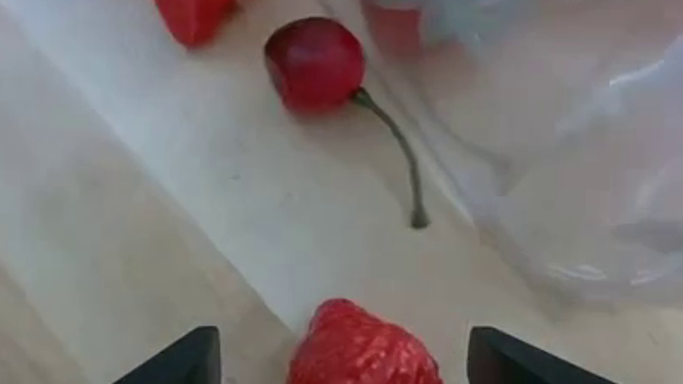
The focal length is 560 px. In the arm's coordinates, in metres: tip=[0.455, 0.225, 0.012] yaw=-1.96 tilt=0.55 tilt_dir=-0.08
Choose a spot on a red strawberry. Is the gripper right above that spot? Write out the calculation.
Red strawberry: at (361, 371)
Spot straight below the gripper: (361, 349)
Error right in the image ≈ 0.001 m
Error up in the image ≈ -0.004 m
Image right, in the arm's axes = (cos(yaw), sin(yaw)) = (cos(-1.96), sin(-1.96)) = (-0.379, -0.925)
Image up, in the arm's axes = (-sin(yaw), cos(yaw)) = (0.925, -0.379)
Move = error right × image right + error up × image up = 0.001 × (-0.379, -0.925) + (-0.004) × (0.925, -0.379) = (-0.004, 0.001) m
New position = tip + move = (0.455, 0.225) + (-0.004, 0.001) = (0.451, 0.226) m
Length of the move = √((-0.004)² + 0.001²) = 0.004 m
Lined up (within 0.02 m)? 0.004 < 0.02, so yes
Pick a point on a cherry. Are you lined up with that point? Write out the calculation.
Cherry: at (313, 64)
Spot straight below the gripper: (361, 349)
Error right in the image ≈ -0.009 m
Error up in the image ≈ 0.059 m
Image right, in the arm's axes = (cos(yaw), sin(yaw)) = (cos(-1.96), sin(-1.96)) = (-0.379, -0.925)
Image up, in the arm's axes = (-sin(yaw), cos(yaw)) = (0.925, -0.379)
Move = error right × image right + error up × image up = -0.009 × (-0.379, -0.925) + 0.059 × (0.925, -0.379) = (0.058, -0.014) m
New position = tip + move = (0.455, 0.225) + (0.058, -0.014) = (0.513, 0.211) m
Length of the move = √(0.058² + (-0.014)²) = 0.060 m
Lined up (within 0.02 m)? 0.060 ≥ 0.02, so no
